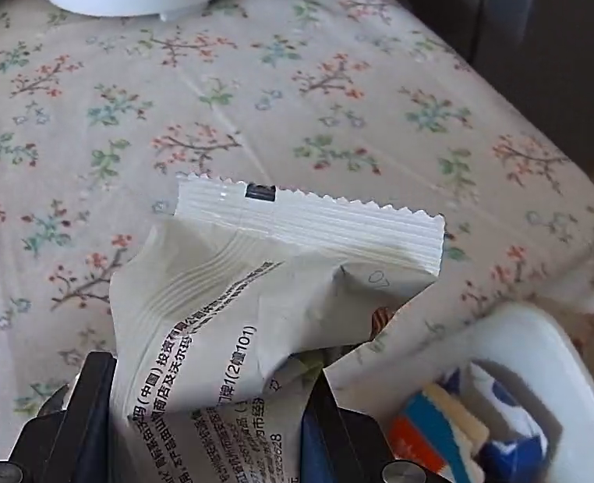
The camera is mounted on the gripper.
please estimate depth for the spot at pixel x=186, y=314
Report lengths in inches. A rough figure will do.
4 inches

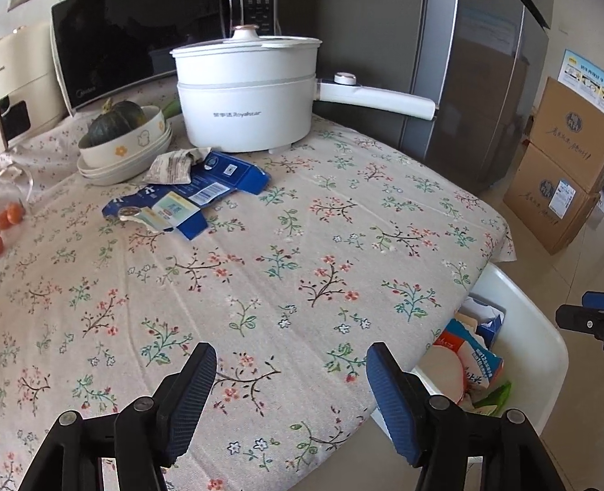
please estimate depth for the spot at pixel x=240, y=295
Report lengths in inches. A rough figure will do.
9 inches

